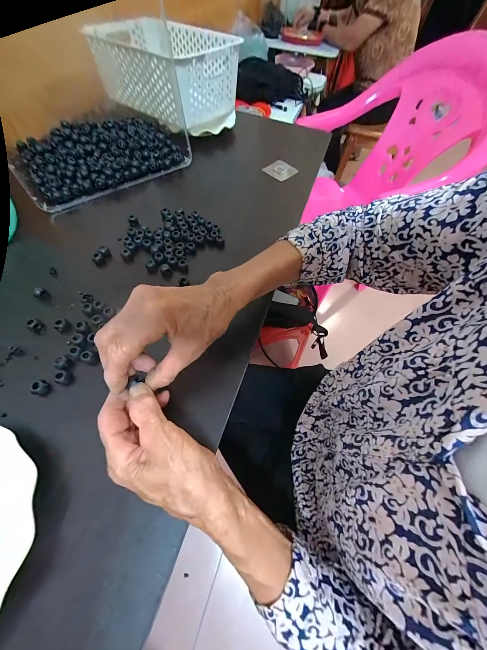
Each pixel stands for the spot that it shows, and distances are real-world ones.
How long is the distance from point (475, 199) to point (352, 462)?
0.850ft

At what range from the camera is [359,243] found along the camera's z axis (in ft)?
0.983

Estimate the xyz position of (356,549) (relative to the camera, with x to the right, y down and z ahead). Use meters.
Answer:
(0.095, 0.188, 0.202)

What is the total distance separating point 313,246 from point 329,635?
347 mm

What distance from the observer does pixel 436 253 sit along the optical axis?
0.755ft

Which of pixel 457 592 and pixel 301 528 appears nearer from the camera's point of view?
pixel 457 592

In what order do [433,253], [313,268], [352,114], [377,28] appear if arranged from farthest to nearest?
1. [377,28]
2. [352,114]
3. [313,268]
4. [433,253]

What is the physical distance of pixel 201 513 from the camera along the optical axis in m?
0.176

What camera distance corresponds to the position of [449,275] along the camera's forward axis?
0.232 m

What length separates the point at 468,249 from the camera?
20.4 centimetres

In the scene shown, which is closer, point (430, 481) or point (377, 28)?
point (430, 481)

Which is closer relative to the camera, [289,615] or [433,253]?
[289,615]

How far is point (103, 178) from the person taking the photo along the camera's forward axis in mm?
435

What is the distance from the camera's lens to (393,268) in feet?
0.954

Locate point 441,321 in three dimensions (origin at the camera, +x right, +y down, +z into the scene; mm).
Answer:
(181, -3, 220)

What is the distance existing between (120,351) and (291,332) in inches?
23.40

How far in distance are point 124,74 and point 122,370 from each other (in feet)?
2.113

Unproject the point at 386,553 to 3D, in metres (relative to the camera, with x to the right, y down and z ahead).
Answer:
(0.102, 0.162, 0.170)

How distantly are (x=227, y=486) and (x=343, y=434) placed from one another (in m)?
0.145

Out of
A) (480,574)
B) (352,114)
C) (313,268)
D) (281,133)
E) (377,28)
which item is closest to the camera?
(480,574)

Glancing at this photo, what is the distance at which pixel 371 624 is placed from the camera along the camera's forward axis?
0.199 meters

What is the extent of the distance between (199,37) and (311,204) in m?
0.642

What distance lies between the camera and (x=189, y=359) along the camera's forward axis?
8.58 inches
